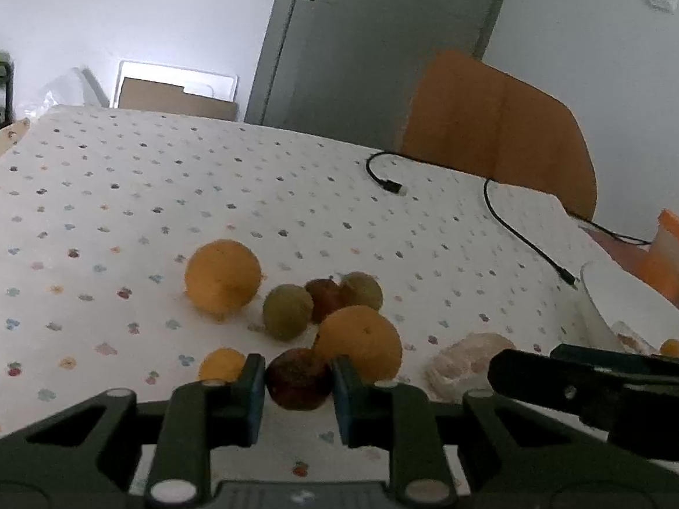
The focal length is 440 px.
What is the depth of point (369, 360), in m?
0.18
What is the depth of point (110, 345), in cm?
18.3
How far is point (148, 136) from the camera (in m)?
0.38
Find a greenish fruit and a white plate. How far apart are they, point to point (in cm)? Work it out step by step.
Greenish fruit: at (288, 305), depth ~ 21.1 cm
White plate: at (614, 295), depth ~ 33.7 cm
Gap across the image ~ 30.5 cm
Depth gap = 33.7 - 21.1 = 12.6 cm
Total distance = sqrt(gap across the image**2 + depth gap**2) = sqrt(30.5**2 + 12.6**2) = 33.0 cm
